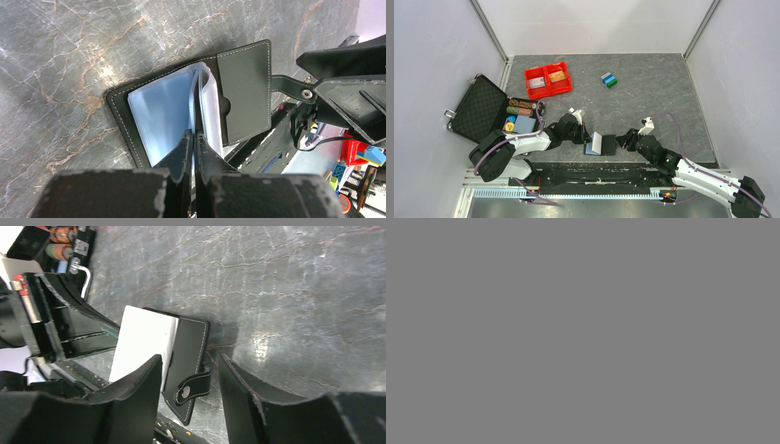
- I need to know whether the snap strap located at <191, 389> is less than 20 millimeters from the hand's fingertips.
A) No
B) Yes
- A) No
